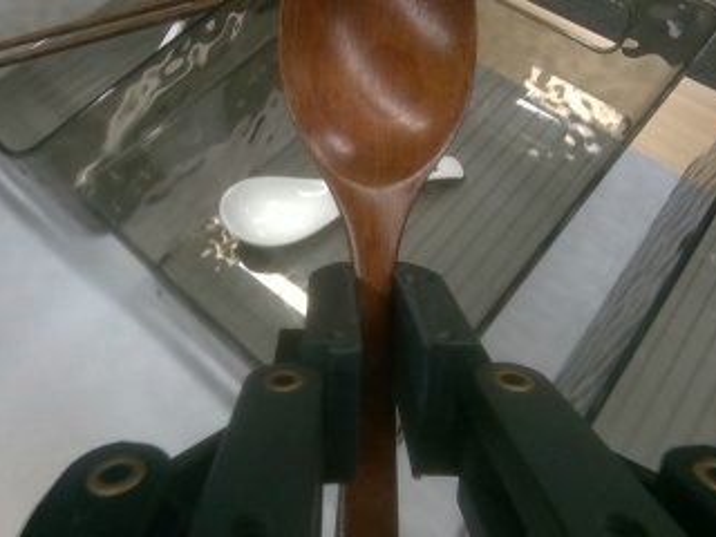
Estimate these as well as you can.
1. I'd like the distance from the camera to the spot at pixel 437,432.
Estimated at 7.6 cm.
2. Tell me which of the spot at pixel 486,437 and the spot at pixel 309,215 sits nearer to the lens.
The spot at pixel 486,437 is nearer.
3. The spot at pixel 157,39 — depth?
Estimated at 32.1 cm.
4. Does the camera see the spot at pixel 629,240 at a greater distance than the spot at pixel 578,408? Answer yes or no.
yes
5. If I'm looking through this camera, how far away is the spot at pixel 36,213?
Roughly 26.7 cm.
6. How far apart are the spot at pixel 437,432 and the spot at pixel 629,240 in real space, point to point?
They're about 24.0 cm apart.
